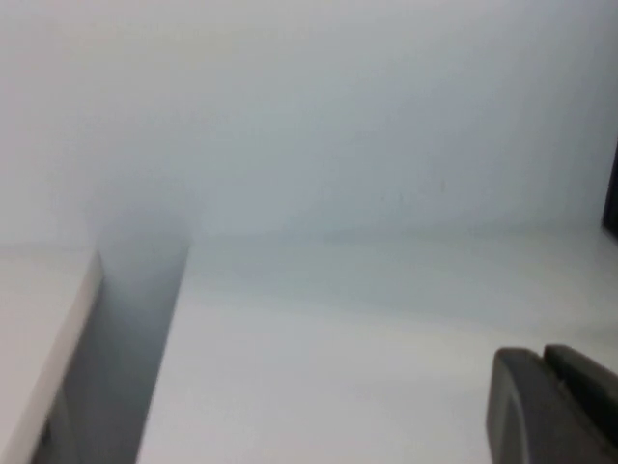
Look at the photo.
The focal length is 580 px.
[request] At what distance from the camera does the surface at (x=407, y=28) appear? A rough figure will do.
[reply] about 546 millimeters
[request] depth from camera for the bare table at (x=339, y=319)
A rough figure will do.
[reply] about 512 millimeters
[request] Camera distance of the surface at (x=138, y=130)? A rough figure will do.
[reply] about 579 millimeters
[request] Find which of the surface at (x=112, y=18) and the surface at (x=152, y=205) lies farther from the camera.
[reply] the surface at (x=152, y=205)
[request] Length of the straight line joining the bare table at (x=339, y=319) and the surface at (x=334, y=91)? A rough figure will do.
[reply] about 223 millimeters
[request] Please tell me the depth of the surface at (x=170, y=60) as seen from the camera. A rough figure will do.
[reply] about 549 millimeters
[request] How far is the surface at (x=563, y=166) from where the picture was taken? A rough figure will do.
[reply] about 618 millimeters
